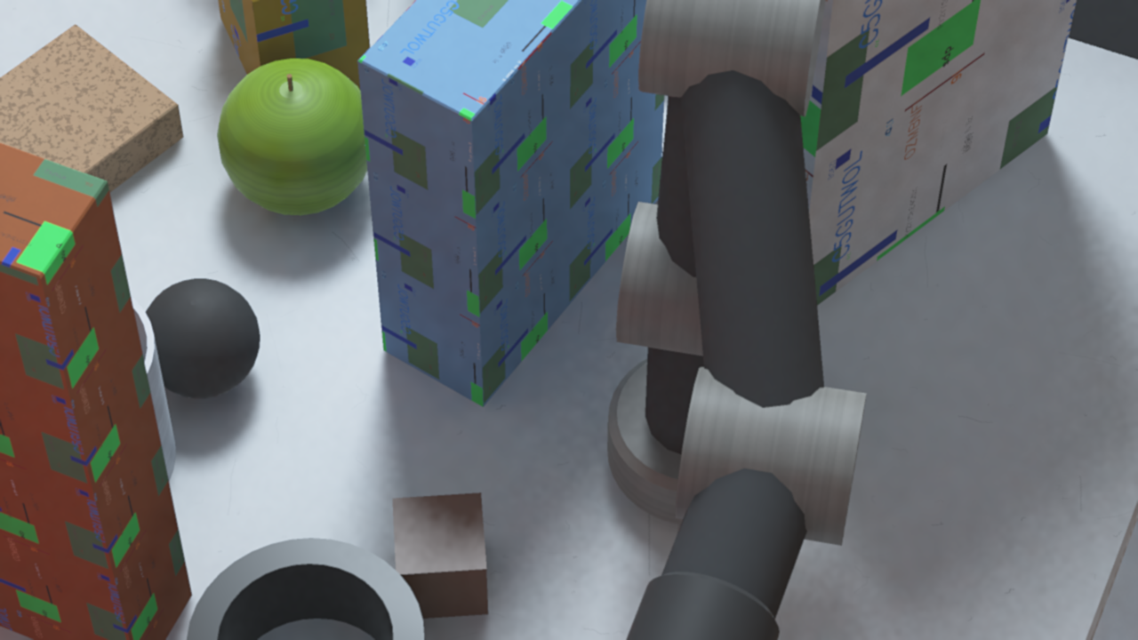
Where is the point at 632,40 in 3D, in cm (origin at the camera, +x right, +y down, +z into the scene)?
(2.9, -12.7, 130.7)

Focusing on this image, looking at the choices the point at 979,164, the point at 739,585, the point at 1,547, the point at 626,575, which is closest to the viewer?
the point at 739,585

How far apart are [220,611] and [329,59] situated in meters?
0.33

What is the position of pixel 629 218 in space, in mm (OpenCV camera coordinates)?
(30, -50, 1417)

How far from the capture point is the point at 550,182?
1.30 meters

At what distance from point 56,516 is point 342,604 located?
0.16 metres

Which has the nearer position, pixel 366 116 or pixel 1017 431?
pixel 366 116

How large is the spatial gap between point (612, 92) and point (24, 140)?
0.31 m

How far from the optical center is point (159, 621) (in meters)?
1.27

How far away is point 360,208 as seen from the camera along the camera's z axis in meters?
1.44

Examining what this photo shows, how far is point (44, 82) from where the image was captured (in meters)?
1.45

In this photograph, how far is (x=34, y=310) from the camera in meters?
1.05

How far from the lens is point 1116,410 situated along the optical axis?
1366 millimetres

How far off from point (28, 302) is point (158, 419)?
0.26 m

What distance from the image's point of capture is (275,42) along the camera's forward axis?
1.43 metres

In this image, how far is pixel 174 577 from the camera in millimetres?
1274

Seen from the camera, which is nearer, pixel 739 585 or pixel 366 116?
pixel 739 585
